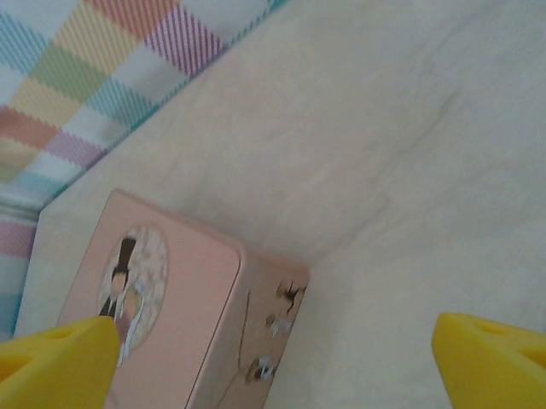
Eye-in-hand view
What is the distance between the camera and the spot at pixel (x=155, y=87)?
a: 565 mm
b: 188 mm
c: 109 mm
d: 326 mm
a
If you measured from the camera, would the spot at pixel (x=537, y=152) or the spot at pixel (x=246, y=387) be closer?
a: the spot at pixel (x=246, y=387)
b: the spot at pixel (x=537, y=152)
b
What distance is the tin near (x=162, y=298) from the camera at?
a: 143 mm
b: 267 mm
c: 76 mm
b
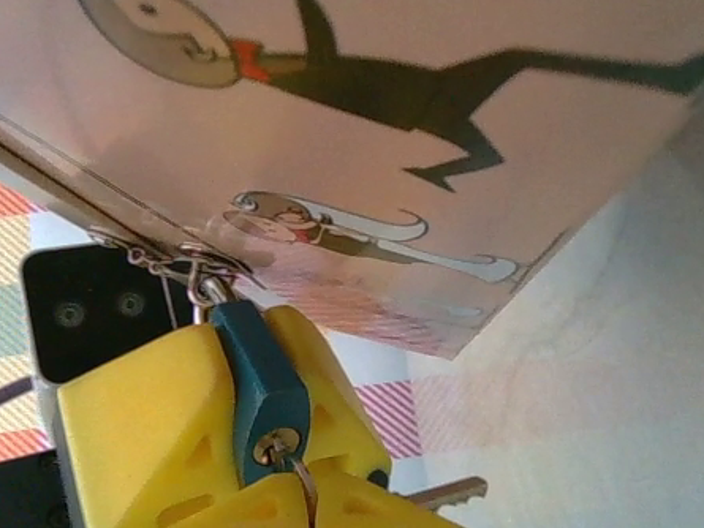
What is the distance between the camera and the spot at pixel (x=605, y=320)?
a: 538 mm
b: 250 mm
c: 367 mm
b
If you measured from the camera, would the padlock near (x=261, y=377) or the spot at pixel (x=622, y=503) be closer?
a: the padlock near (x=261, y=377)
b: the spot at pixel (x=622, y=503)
a
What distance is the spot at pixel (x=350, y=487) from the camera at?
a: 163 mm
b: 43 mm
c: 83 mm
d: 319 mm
c
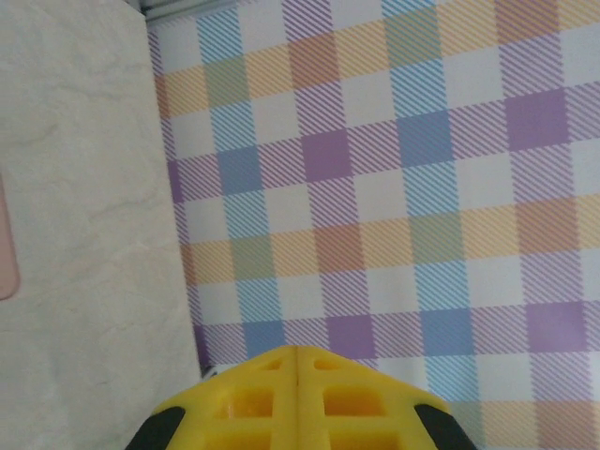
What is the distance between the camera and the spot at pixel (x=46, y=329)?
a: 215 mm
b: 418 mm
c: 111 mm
b
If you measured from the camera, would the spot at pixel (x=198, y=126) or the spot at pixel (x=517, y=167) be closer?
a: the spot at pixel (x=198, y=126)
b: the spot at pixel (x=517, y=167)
b
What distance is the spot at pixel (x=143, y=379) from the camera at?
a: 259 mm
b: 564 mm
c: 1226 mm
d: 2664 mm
b
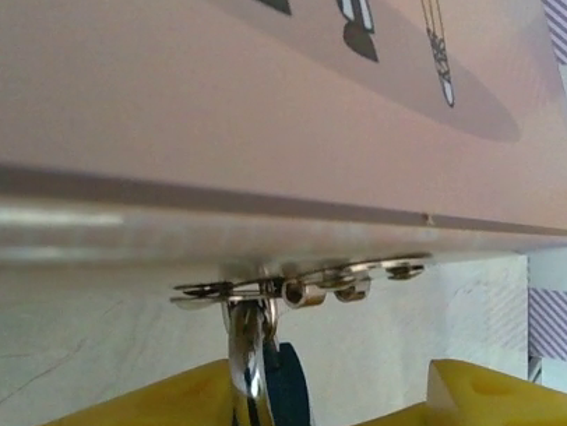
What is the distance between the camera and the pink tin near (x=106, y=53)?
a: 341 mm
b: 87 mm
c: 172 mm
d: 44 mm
d
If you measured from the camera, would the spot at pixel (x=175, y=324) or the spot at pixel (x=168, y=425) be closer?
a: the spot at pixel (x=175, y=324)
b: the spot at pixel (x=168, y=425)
b
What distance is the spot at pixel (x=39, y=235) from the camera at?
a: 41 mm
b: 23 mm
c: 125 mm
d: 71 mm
a
